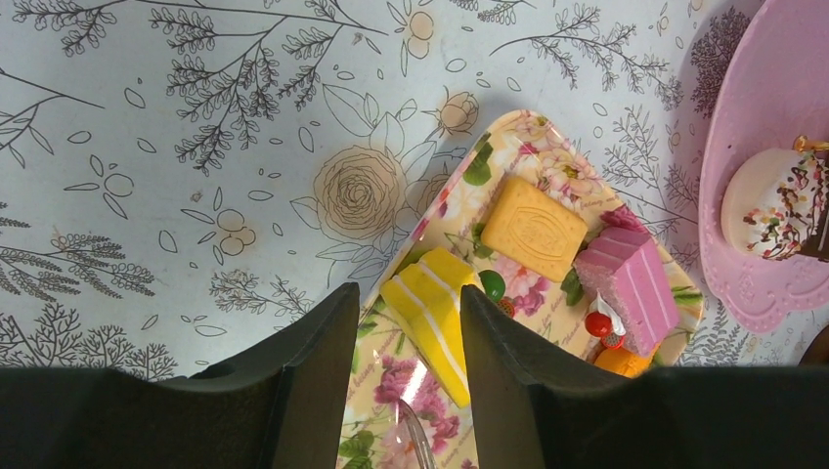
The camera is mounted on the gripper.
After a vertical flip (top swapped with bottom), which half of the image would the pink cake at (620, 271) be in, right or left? right
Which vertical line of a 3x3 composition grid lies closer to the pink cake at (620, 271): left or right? right
